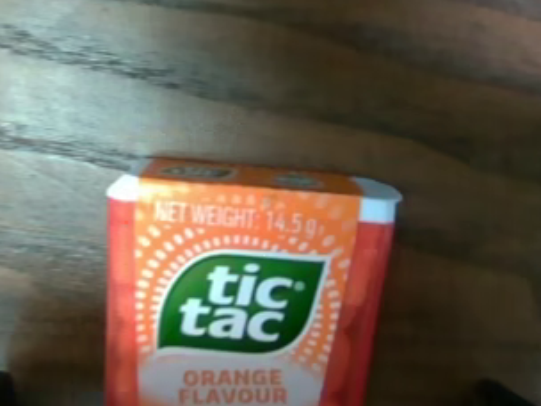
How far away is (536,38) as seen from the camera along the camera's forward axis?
8.8cm

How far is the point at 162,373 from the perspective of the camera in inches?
3.23

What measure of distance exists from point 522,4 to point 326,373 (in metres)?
0.061

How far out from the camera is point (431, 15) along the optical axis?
0.282 feet

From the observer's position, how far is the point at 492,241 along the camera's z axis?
9.4cm

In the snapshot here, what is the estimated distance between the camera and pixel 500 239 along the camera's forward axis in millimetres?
94

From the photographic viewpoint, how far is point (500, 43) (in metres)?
0.088

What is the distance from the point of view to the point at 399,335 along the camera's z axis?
0.098 meters

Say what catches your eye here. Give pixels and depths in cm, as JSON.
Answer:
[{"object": "orange candy box", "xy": [246, 323], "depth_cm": 8.1}]

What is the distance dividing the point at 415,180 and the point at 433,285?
1.8 cm

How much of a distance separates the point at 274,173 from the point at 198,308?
0.075 ft

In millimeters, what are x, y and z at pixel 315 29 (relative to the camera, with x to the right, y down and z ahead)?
(7, -26, 85)

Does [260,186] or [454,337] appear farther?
[454,337]

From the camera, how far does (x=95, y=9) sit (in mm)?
83

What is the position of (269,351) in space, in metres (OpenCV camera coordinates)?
(0.000, 0.021, 0.082)

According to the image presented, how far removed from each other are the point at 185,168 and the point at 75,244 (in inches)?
0.92
